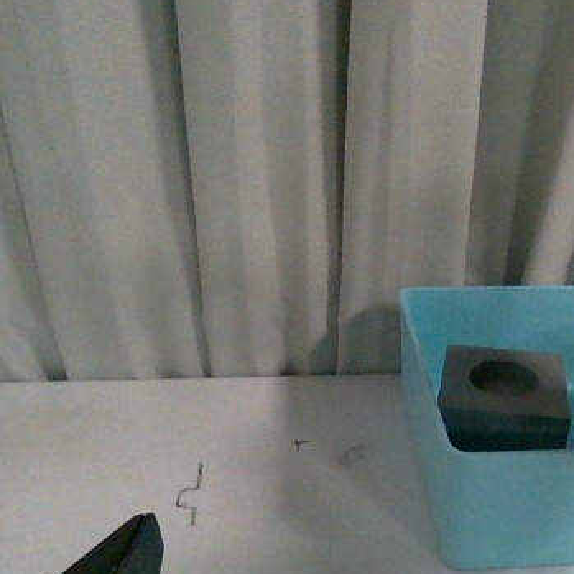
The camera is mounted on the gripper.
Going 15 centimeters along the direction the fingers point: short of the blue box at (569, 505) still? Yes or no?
yes
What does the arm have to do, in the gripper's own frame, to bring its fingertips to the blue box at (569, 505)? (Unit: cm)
right by 11.9 centimeters, then down by 18.9 centimeters, then forward by 22.3 centimeters
